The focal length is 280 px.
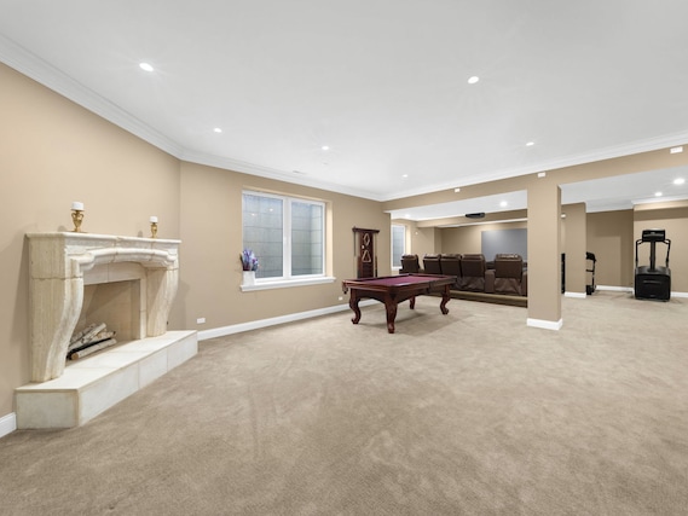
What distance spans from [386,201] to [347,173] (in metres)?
2.12

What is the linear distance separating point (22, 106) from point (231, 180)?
2381 millimetres

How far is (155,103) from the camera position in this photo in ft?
9.42

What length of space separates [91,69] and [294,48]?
168 centimetres

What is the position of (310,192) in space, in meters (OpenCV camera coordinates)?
(-0.62, -1.27, 5.56)

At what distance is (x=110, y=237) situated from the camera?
2636 millimetres

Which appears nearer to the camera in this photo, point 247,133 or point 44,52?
point 44,52

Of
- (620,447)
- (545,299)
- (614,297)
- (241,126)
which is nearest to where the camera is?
(620,447)

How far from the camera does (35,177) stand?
2.30 m

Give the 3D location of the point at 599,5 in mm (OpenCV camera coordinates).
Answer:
(1509, -1487, 1570)

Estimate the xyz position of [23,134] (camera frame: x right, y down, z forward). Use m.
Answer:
(-2.33, -0.91, 2.23)

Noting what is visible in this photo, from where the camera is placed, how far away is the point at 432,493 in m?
1.40

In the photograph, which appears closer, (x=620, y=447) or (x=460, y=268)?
(x=620, y=447)

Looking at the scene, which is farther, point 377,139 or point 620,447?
point 377,139

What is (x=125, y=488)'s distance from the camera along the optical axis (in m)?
1.55

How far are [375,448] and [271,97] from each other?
118 inches

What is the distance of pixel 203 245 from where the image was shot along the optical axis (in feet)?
13.9

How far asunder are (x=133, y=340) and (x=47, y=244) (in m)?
1.46

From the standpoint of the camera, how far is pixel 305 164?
4.63 m

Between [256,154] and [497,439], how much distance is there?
424cm

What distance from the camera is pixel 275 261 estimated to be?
209 inches

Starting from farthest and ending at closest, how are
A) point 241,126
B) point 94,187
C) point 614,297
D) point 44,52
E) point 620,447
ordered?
point 614,297 → point 241,126 → point 94,187 → point 44,52 → point 620,447

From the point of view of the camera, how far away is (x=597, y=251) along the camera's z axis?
8203 mm
